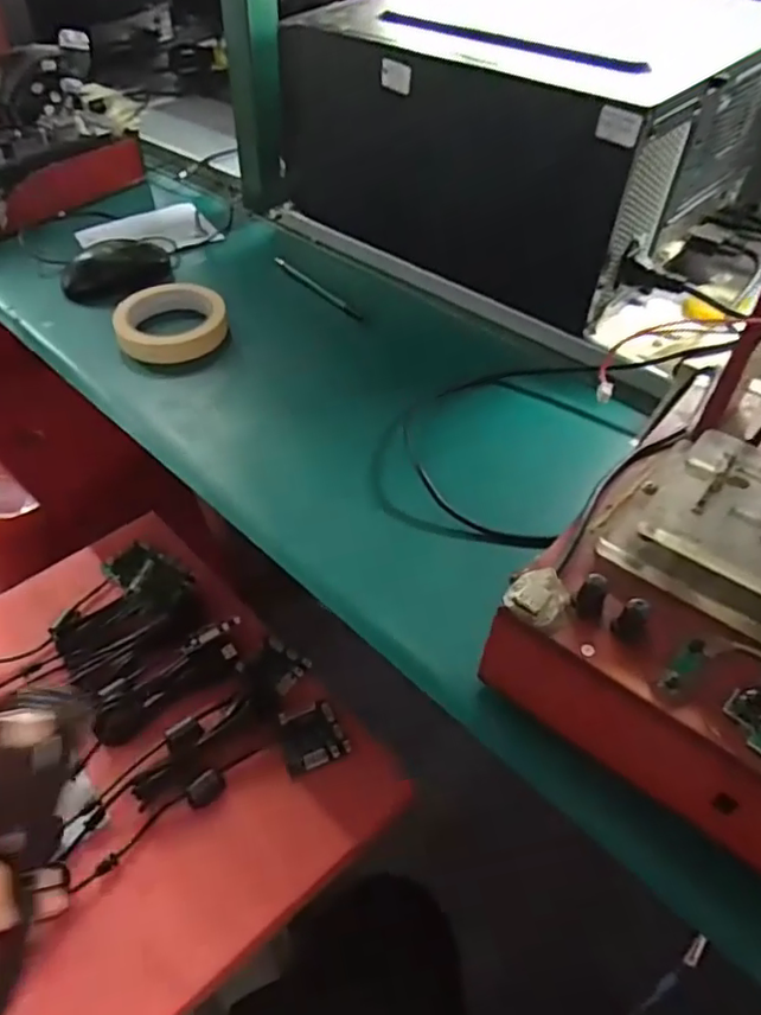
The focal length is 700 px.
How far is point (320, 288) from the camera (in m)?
0.704
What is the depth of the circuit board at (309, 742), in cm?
64.7
